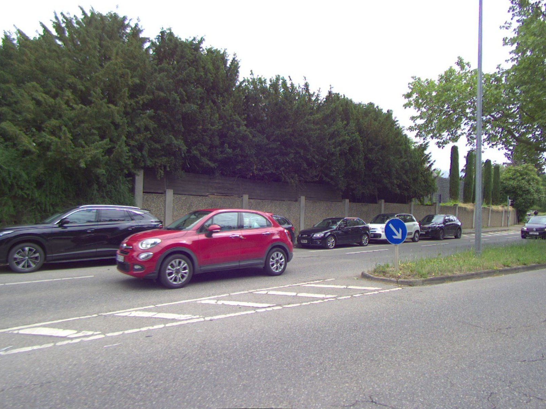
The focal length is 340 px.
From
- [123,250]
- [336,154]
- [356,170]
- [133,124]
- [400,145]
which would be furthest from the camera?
[400,145]

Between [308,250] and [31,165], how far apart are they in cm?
950

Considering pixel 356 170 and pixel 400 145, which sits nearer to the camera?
pixel 356 170

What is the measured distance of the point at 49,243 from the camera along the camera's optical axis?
8.22 metres

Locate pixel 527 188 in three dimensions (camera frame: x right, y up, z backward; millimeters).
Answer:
(32629, 1900, -44718)

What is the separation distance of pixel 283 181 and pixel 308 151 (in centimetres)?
210

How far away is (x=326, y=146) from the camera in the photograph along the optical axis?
19.0m

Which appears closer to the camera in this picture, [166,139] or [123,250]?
[123,250]

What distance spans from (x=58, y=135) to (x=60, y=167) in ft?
3.36

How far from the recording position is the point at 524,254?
10.4 m

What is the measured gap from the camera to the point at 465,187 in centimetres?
3855

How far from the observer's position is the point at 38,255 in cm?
808

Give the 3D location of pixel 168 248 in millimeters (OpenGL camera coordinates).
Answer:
(-2199, -895, -6977)

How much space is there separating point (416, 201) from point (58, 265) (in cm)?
2908

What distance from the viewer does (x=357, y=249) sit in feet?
45.5

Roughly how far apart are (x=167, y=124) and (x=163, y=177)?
221 cm

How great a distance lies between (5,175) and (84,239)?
398cm

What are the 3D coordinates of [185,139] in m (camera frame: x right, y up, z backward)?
(-3.93, 2.77, -14.81)

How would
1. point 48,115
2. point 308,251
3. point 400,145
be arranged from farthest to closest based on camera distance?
point 400,145
point 48,115
point 308,251

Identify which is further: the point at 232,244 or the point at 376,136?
the point at 376,136

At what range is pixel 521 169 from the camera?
45.6 meters

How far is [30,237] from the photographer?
8253 millimetres

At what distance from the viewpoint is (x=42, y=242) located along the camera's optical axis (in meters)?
8.27
